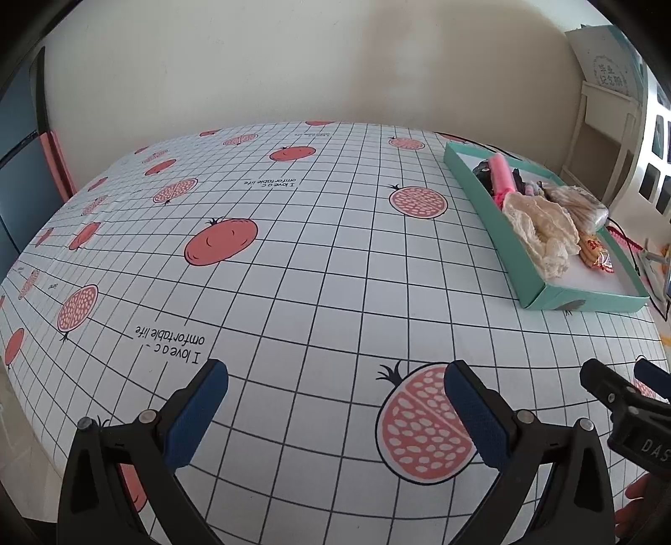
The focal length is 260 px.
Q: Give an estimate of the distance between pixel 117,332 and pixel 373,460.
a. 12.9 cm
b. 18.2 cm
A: b. 18.2 cm
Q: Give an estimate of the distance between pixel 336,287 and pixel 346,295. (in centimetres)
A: 0.9 cm.
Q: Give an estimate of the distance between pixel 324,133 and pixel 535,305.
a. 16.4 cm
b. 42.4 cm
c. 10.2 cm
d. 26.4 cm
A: b. 42.4 cm
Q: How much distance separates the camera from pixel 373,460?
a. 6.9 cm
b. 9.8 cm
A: b. 9.8 cm
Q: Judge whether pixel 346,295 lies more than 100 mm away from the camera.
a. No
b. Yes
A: b. Yes
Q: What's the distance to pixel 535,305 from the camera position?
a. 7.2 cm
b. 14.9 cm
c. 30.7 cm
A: b. 14.9 cm
